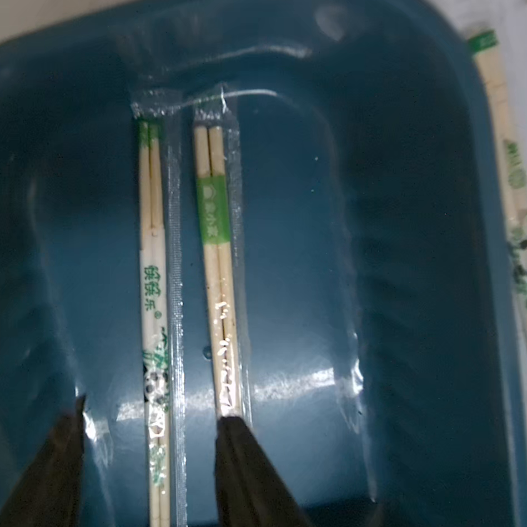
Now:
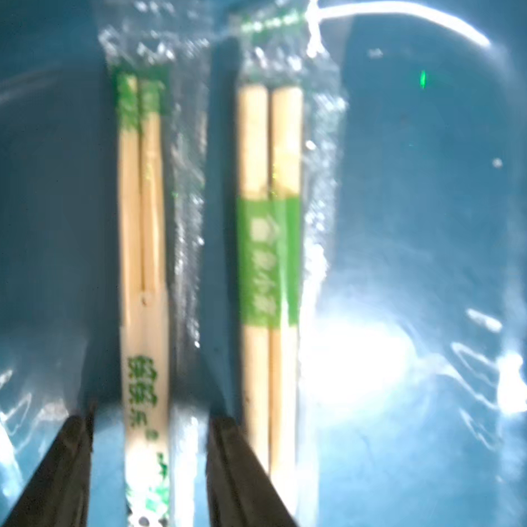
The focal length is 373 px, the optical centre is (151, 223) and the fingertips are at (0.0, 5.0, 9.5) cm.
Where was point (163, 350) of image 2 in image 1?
[163, 261]
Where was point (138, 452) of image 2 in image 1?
[150, 326]
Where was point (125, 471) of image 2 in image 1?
[143, 341]
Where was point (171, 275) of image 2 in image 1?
[166, 218]
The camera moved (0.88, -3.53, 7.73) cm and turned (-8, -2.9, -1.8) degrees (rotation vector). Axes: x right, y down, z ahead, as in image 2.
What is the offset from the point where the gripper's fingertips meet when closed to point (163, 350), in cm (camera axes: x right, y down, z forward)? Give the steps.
Match in image 1: (163, 261)
Lens distortion: small
With the camera's turn undone = (163, 261) rotated by (8, 2.9, 1.8) degrees = (181, 209)
Disparity in y = 209 − 350 = -141 px
Pixels from centre = 209 − 223 = -14 px
Depth = (focal length × move down − pixels from centre × move ahead) / disparity = (373 × (-3.53) − (-14) × 7.73) / (-141) = (-1316.69 − (-108.22)) / (-141) = -1208.47 / (-141) = 8.6 cm
Right of the camera ≈ 0.3 cm
Down from the camera ≈ 2.7 cm
Offset = (right, down, depth) − fingertips = (0.3, 2.7, 8.6) − (0.0, 5.0, 9.5) = (0.3, -2.3, -0.9) cm
If I closed now, would that point be between the fingertips? no
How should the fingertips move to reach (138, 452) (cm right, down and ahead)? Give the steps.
Match in image 1: (150, 326)
Lens distortion: small
With the camera's turn undone = (150, 326) rotated by (8, 2.9, 1.8) degrees = (166, 272)
Disparity in y = 272 − 452 = -180 px
Pixels from centre = 272 − 223 = 49 px
Depth = (focal length × move down − pixels from centre × move ahead) / disparity = (373 × (-3.53) − 49 × 7.73) / (-180) = (-1316.69 − 378.77) / (-180) = -1695.46 / (-180) = 9.4 cm
Right of the camera ≈ -0.3 cm
Down from the camera ≈ 5.4 cm
Offset = (right, down, depth) − fingertips = (-0.3, 5.4, 9.4) − (0.0, 5.0, 9.5) = (-0.3, 0.4, -0.1) cm
If I closed now, would that point be between the fingertips? yes
